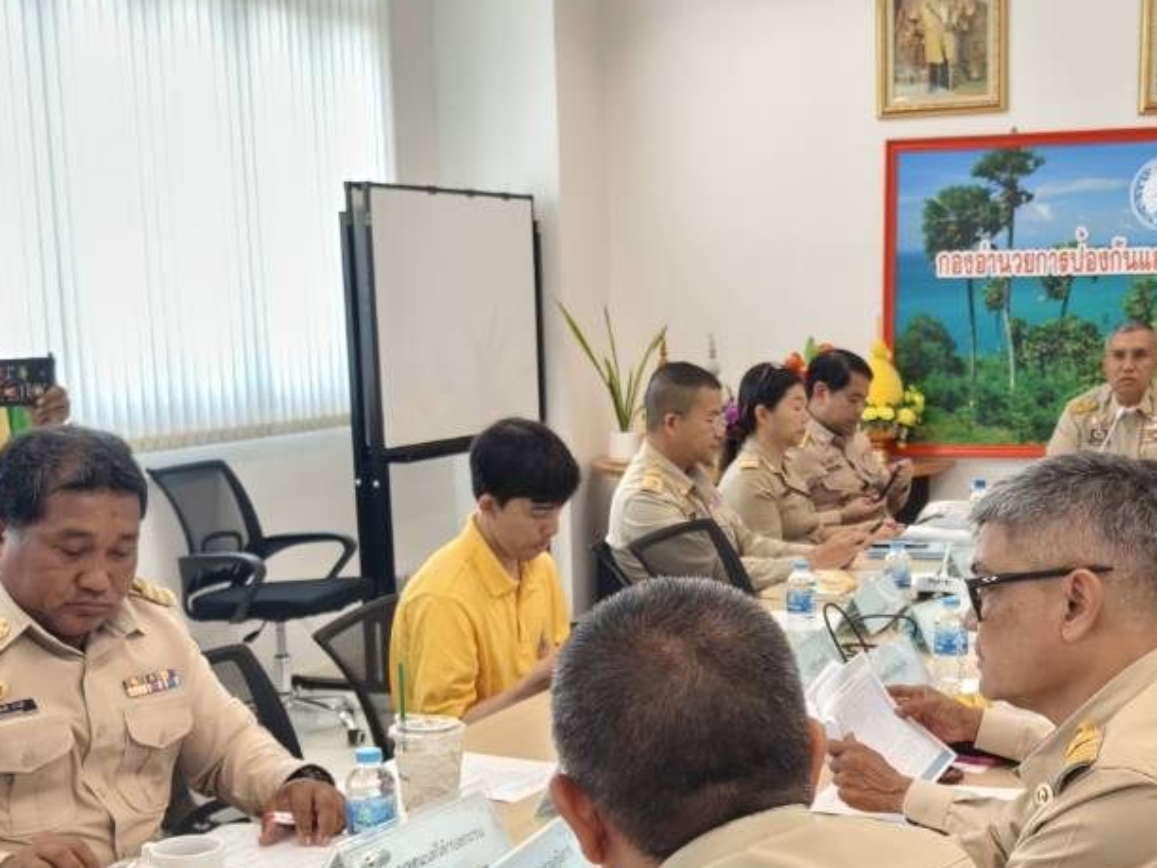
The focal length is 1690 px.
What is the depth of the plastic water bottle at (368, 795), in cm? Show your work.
Edges: (363, 744), (368, 835)
Actual span ≈ 14.2 cm
Span in pixels = √((368 − 363)² + (835 − 744)²) = 91 px
Depth = focal length × actual span ÷ span in pixels = 1690 × 14.2 ÷ 91 = 263.7 cm
